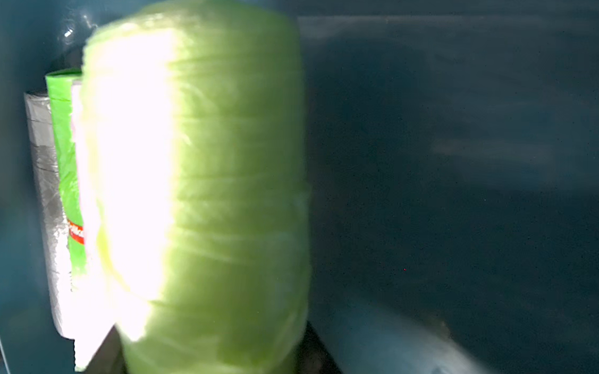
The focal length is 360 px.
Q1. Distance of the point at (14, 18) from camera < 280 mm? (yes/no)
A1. yes

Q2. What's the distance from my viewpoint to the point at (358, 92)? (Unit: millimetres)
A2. 104

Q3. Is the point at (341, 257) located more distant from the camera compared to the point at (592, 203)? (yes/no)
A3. yes

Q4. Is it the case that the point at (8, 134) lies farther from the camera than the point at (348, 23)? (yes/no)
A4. yes

